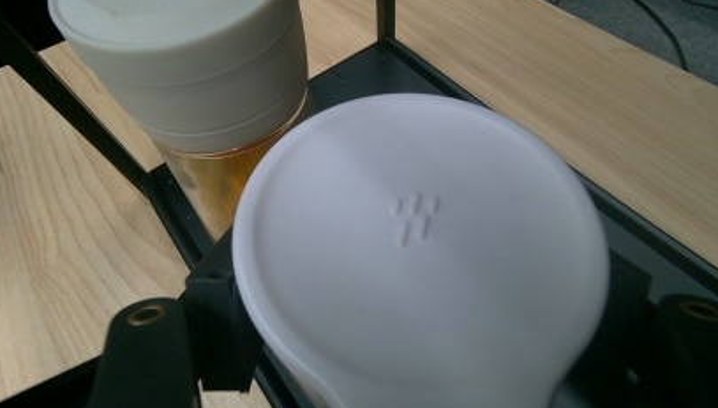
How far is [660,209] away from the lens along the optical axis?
22.0 cm

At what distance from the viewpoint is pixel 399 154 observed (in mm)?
64

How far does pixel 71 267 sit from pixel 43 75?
4.43 inches

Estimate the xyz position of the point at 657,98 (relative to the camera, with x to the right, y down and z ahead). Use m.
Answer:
(0.209, -0.074, 0.265)

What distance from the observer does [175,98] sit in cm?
9.0

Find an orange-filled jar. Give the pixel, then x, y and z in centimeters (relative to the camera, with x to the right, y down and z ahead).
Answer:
(180, 53), at (-3.7, -3.1, 8.0)

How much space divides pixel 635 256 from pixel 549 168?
175 mm

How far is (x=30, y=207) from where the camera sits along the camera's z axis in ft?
0.805

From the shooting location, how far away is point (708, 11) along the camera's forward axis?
1265 mm

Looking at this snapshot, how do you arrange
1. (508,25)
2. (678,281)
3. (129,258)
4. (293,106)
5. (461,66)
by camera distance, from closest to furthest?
(293,106) < (678,281) < (129,258) < (461,66) < (508,25)

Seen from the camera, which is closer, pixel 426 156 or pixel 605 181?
pixel 426 156

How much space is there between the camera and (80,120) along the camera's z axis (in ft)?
0.612

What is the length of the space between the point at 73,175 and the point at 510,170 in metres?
0.292

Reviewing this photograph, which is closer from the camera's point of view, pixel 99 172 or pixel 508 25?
pixel 99 172

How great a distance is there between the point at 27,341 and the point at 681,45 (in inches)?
64.89

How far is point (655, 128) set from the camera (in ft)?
0.824

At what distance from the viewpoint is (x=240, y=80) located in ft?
0.301

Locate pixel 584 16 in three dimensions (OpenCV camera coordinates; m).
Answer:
(0.767, -0.635, 1.287)
